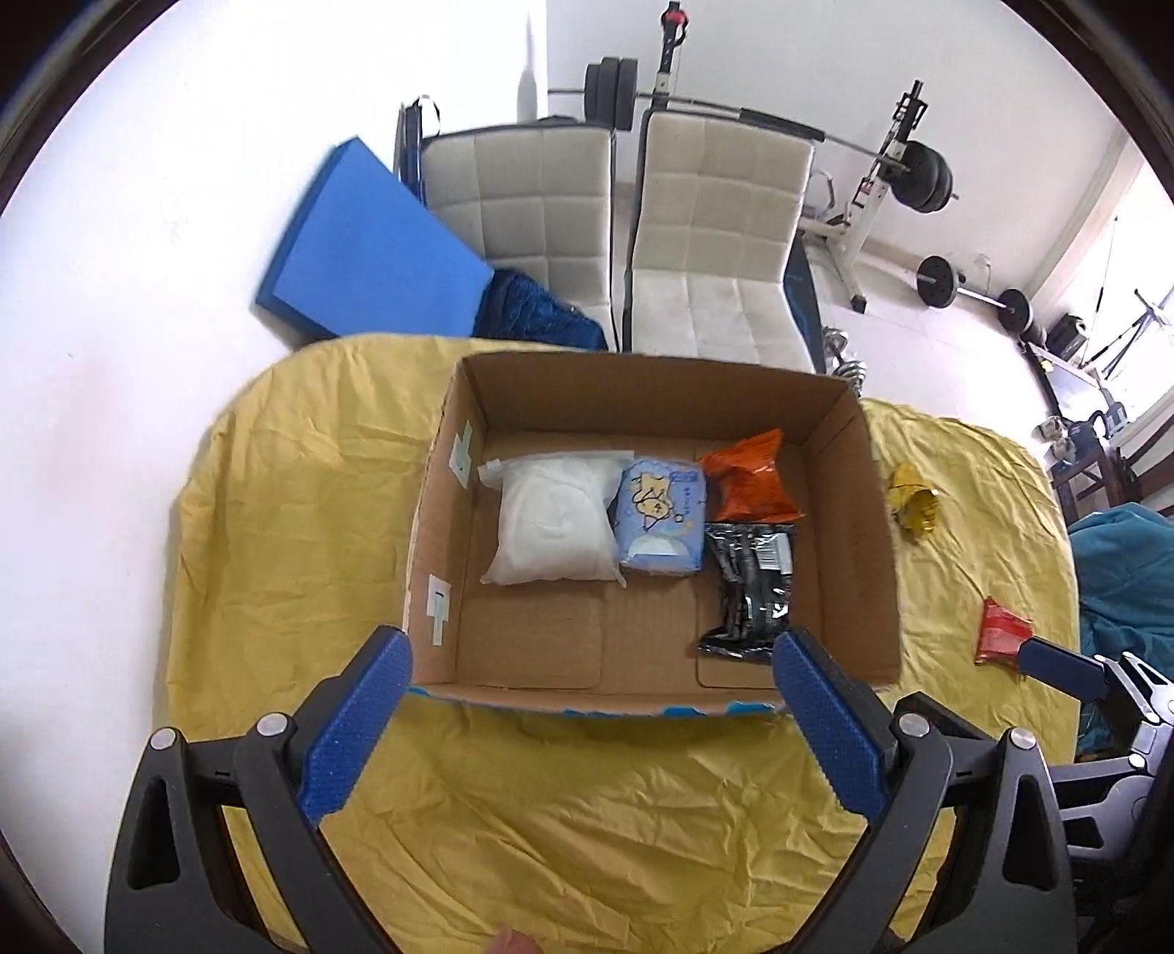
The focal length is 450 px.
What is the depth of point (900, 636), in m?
0.25
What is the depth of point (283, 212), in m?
0.39
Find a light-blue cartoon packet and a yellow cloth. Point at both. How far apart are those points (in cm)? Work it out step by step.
Light-blue cartoon packet: at (662, 494), depth ~ 37.0 cm
Yellow cloth: at (674, 836), depth ~ 28.8 cm
Offset in the image plane ~ 28.0 cm
Depth offset = 37.0 - 28.8 = 8.2 cm
Total distance = sqrt(offset in the image plane**2 + depth offset**2) = sqrt(28.0**2 + 8.2**2) = 29.2 cm
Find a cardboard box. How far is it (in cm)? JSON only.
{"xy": [569, 643], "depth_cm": 34.8}
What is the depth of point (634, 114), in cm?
123.3
